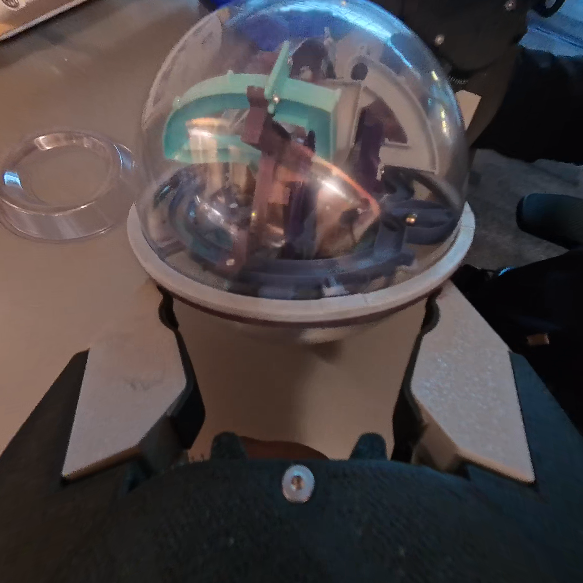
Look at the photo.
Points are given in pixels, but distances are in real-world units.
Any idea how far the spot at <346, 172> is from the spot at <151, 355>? 3.2 inches.
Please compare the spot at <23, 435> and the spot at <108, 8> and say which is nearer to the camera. The spot at <23, 435>.
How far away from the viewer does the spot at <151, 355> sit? 3.2 inches.
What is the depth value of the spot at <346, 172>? 3.5 inches.
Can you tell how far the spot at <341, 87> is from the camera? 3.6 inches.
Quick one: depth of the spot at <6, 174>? 8.5 inches.
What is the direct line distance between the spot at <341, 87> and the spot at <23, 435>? 5.0 inches.
